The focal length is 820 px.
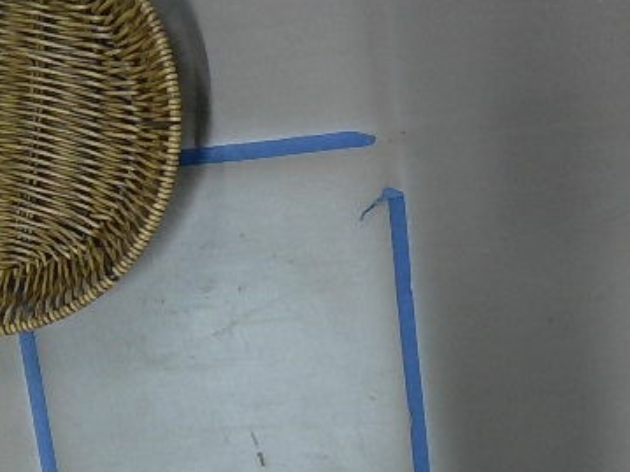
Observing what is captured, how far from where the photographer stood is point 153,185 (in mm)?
464

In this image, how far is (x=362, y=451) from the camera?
497mm

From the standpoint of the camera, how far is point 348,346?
19.41 inches

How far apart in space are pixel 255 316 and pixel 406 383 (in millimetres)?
100

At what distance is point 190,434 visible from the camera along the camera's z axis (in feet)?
1.663

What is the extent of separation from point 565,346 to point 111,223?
0.278 m

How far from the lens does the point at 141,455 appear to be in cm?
51.1

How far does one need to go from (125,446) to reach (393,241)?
0.210 m

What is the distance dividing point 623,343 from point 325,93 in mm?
232

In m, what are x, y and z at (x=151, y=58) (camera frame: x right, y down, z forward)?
(-0.088, -0.095, 0.461)

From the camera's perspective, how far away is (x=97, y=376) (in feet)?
1.670

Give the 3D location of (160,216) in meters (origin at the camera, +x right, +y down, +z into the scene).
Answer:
(-0.091, -0.011, 0.497)

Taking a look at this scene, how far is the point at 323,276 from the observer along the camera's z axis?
0.491 metres

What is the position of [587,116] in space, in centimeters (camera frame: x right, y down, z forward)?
(15.6, -6.9, 46.8)

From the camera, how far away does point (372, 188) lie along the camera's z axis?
1.586 ft

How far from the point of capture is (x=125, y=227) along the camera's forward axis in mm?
474

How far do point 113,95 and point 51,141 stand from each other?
45 mm

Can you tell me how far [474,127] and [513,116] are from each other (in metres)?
0.023
